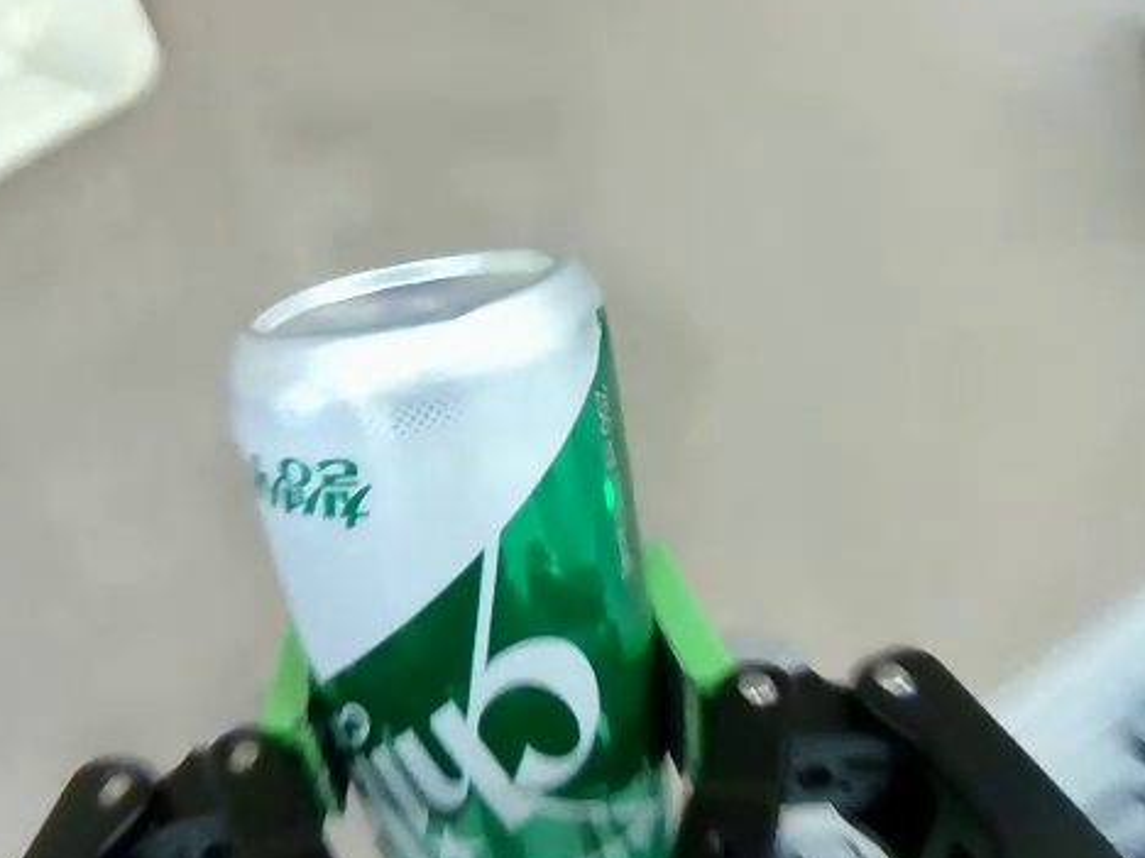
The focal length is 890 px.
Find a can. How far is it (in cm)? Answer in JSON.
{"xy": [431, 421], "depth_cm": 9.7}
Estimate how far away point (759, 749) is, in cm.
8.9
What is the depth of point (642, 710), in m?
0.11
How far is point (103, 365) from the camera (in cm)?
26.9
